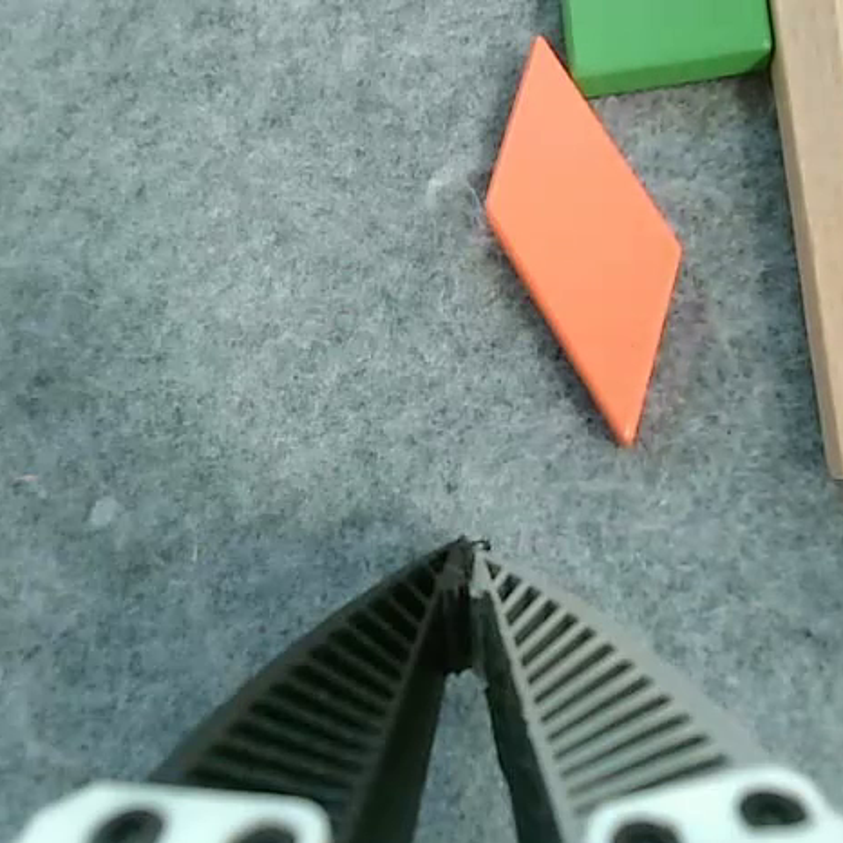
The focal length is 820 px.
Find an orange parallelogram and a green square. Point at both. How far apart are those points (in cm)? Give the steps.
Orange parallelogram: at (587, 263), depth ≈ 13.5 cm
Green square: at (661, 37), depth ≈ 14.2 cm
Difference in the image plane ≈ 4.3 cm
Depth difference = 14.2 − 13.5 = 0.7 cm
Total distance = √(difference in the image plane² + depth difference²) = √(4.3² + 0.7²) = 4.4 cm
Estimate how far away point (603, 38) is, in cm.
14.4
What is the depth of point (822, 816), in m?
0.069
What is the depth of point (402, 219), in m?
0.152
